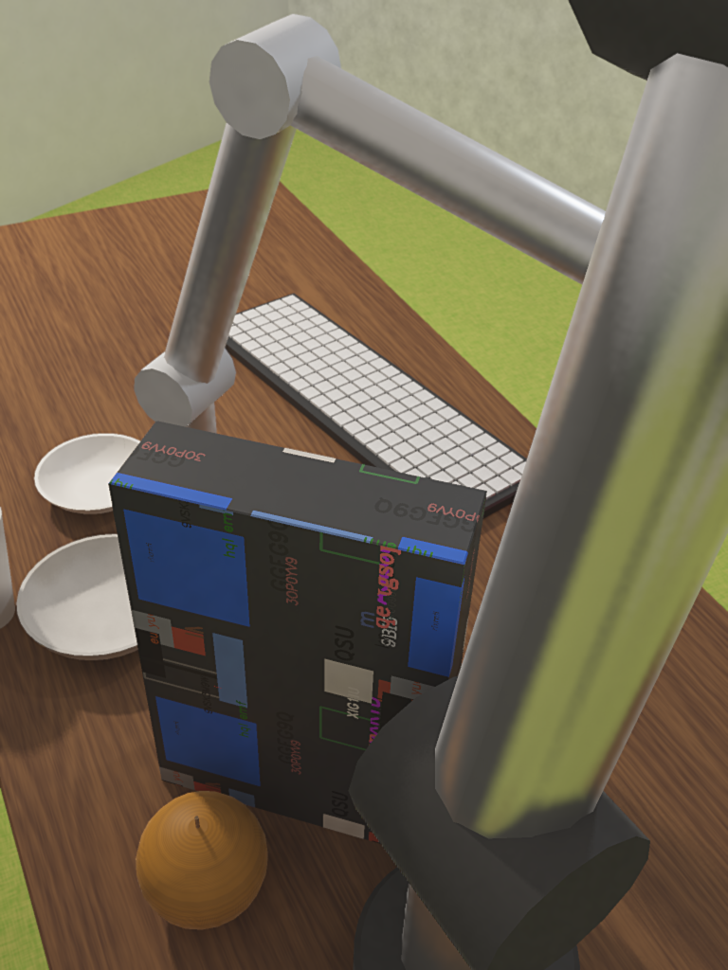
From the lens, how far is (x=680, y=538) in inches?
13.68

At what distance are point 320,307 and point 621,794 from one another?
0.72 m

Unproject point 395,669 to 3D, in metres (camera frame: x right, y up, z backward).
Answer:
(0.018, -0.104, -0.560)

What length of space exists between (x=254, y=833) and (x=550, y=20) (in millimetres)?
3107

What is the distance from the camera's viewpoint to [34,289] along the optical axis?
1238 millimetres

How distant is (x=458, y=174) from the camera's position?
0.57 meters

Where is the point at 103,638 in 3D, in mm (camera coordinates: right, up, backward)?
(-213, -126, -810)

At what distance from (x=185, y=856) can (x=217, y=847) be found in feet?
0.06

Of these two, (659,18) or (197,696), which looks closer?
(659,18)

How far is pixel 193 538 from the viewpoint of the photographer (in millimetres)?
540

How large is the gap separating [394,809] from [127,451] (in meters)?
0.58

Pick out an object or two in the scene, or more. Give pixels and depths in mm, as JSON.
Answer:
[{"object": "bowl", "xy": [80, 601], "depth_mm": 839}, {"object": "keyboard", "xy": [370, 401], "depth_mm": 1051}]

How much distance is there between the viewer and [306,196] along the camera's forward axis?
3.39 meters

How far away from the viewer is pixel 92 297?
48.31 inches

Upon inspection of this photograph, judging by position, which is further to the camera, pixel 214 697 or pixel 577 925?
pixel 214 697

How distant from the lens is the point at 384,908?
613 mm

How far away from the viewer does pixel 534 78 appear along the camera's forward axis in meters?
3.27

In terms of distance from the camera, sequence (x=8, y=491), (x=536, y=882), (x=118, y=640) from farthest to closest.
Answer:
(x=8, y=491) → (x=118, y=640) → (x=536, y=882)
